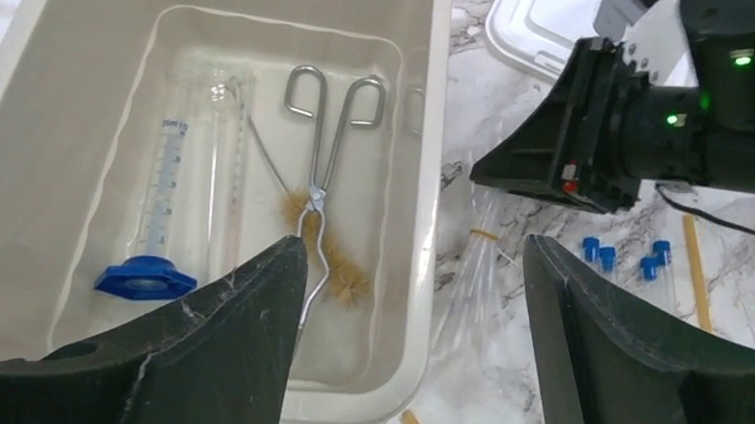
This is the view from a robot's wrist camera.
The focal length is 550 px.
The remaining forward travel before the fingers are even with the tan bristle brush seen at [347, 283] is 0.106 metres.
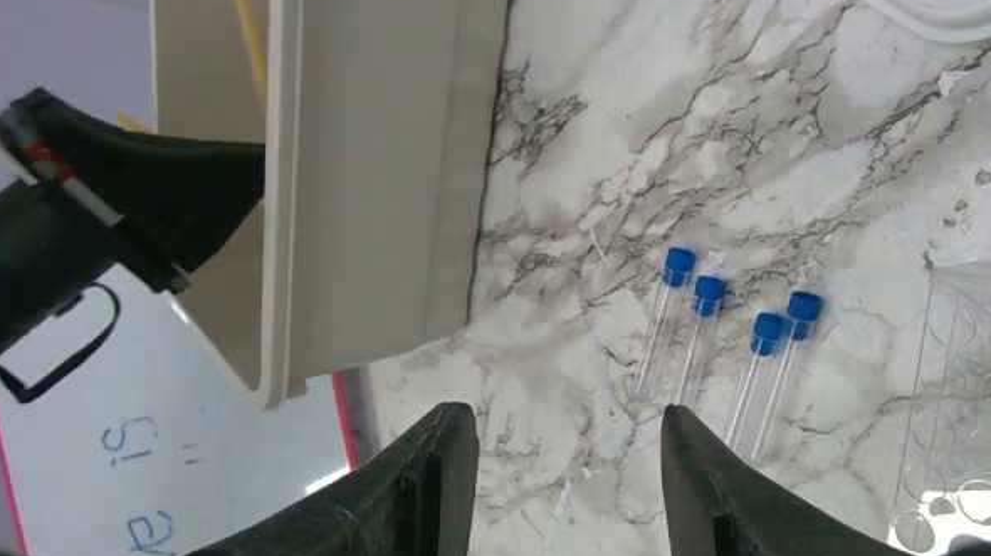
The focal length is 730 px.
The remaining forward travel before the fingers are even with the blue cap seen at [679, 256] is 0.168 metres.
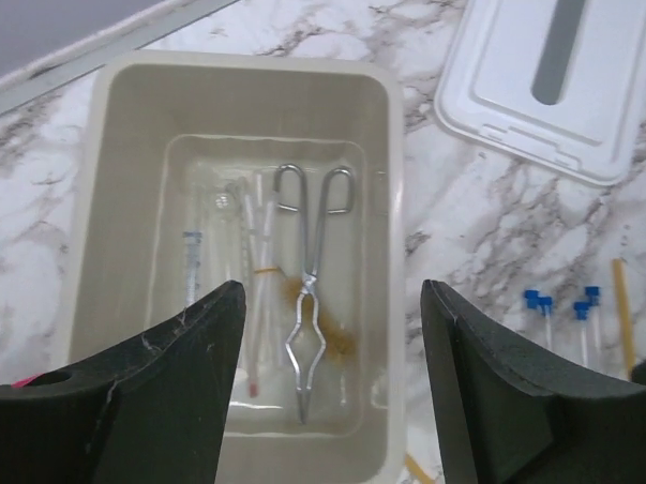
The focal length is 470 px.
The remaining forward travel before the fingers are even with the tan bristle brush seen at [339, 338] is 0.115 metres.
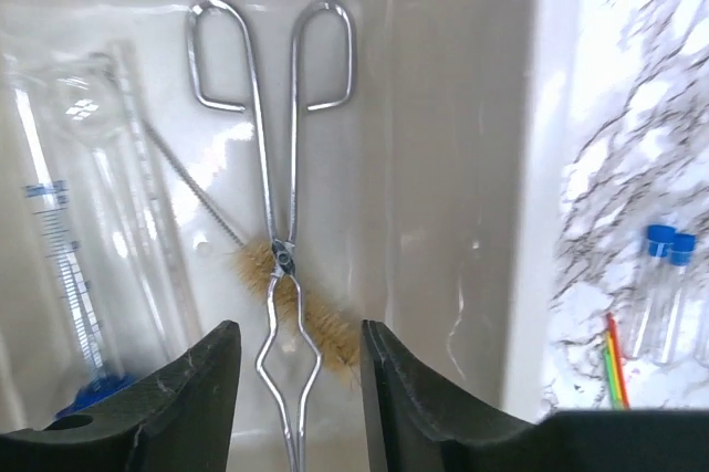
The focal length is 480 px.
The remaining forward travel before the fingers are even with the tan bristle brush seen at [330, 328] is 0.063 metres.
